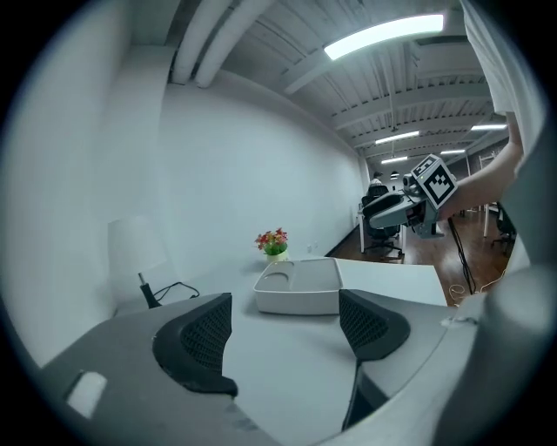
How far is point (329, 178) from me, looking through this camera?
The depth is 232.0 cm.

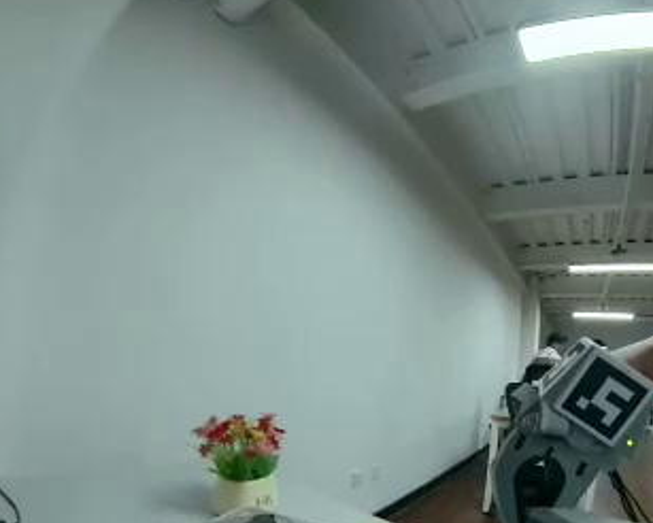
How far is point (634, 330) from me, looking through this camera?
The depth is 307.4 cm.

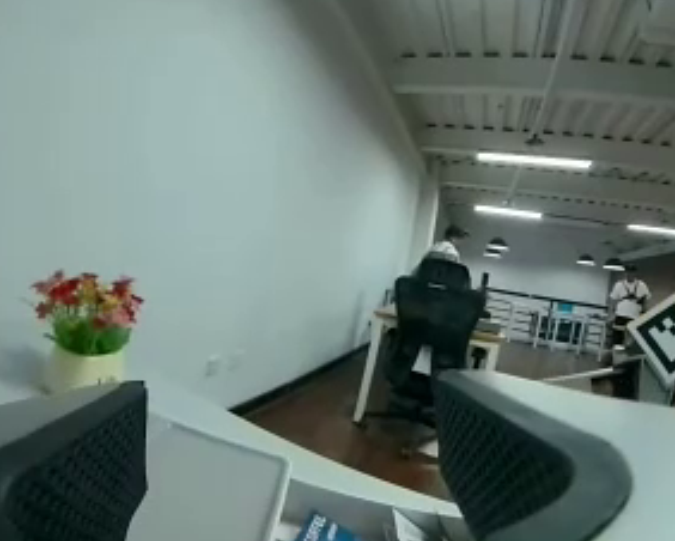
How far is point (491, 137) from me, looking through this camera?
The depth is 402.2 cm.

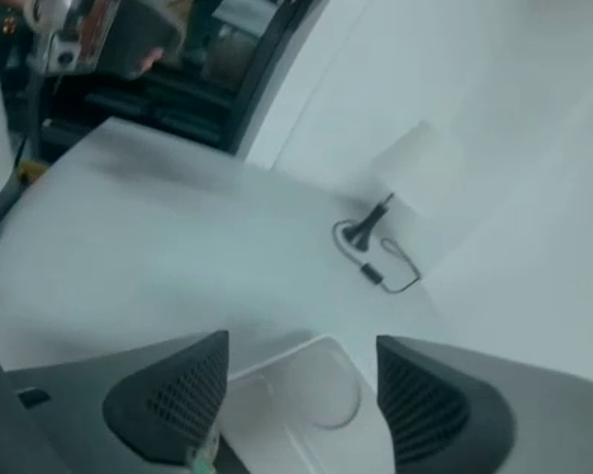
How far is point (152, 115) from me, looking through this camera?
The depth is 101.1 cm.

